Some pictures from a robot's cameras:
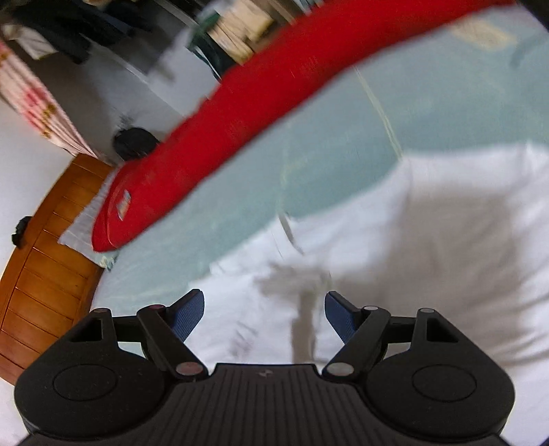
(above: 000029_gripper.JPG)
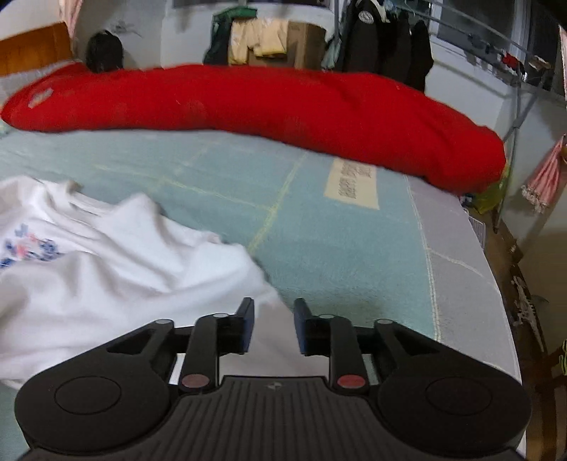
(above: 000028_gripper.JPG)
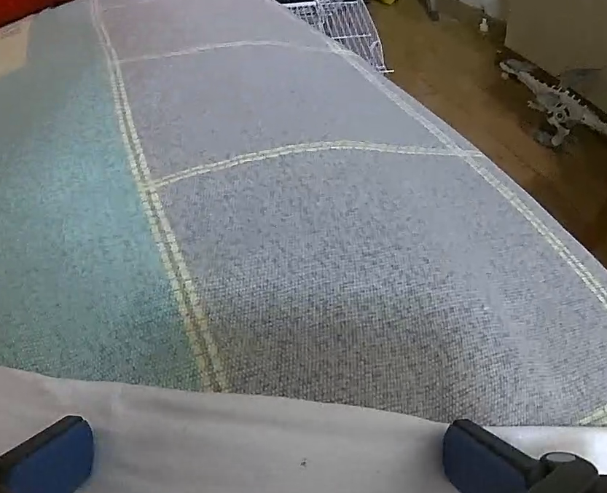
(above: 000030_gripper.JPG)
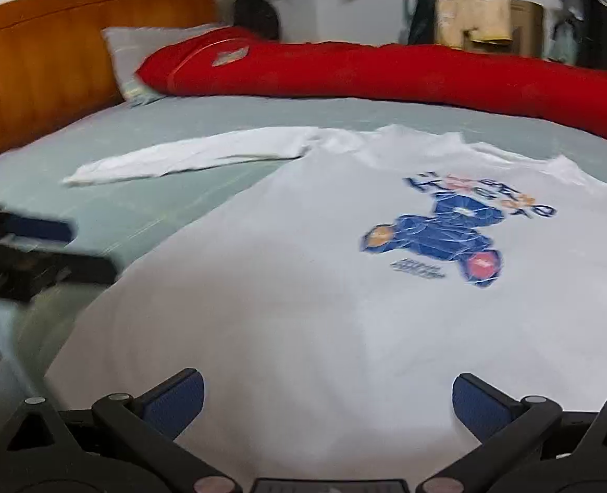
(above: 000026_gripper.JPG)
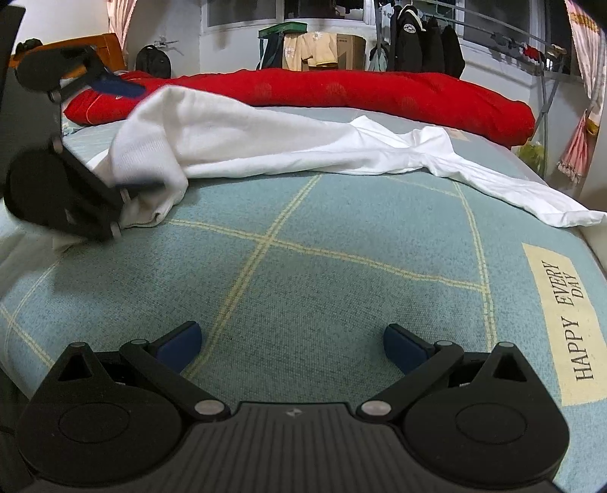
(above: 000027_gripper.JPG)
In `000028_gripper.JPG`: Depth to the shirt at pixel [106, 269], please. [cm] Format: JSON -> {"estimate_cm": 19.2}
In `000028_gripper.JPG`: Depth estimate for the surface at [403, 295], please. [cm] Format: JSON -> {"estimate_cm": 22.4}
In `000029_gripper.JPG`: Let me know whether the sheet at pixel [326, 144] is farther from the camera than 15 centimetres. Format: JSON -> {"estimate": true}
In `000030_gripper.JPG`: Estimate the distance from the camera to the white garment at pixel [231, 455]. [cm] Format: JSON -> {"estimate_cm": 12.1}
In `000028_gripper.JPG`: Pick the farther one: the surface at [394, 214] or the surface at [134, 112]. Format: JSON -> {"estimate": "surface at [134, 112]"}
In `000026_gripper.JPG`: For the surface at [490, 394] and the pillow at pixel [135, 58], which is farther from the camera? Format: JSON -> {"estimate": "pillow at pixel [135, 58]"}
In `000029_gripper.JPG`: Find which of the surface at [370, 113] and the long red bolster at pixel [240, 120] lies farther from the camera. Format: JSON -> {"estimate": "long red bolster at pixel [240, 120]"}
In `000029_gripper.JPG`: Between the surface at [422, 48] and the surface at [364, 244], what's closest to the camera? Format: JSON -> {"estimate": "surface at [364, 244]"}
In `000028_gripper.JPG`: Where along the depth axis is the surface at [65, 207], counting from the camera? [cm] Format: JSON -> {"estimate_cm": 24.3}
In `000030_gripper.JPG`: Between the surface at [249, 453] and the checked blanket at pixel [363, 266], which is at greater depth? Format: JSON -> {"estimate": "checked blanket at pixel [363, 266]"}
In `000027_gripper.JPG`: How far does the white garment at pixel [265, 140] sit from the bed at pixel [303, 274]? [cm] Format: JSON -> {"estimate_cm": 17.3}
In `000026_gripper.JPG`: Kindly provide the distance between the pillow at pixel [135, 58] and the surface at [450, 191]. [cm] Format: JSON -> {"estimate_cm": 133.5}
